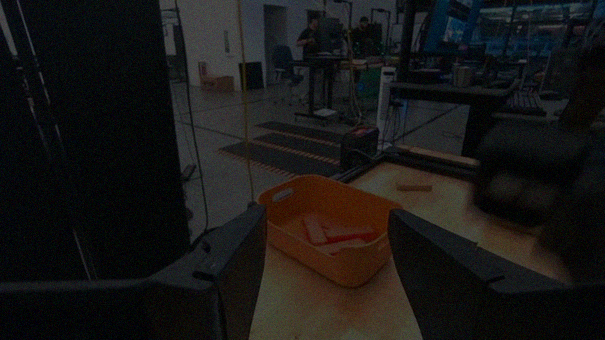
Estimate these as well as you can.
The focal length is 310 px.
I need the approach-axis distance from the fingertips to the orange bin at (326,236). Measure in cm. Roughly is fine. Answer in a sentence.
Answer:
The axial distance from the jaws to the orange bin at (326,236) is 31cm.
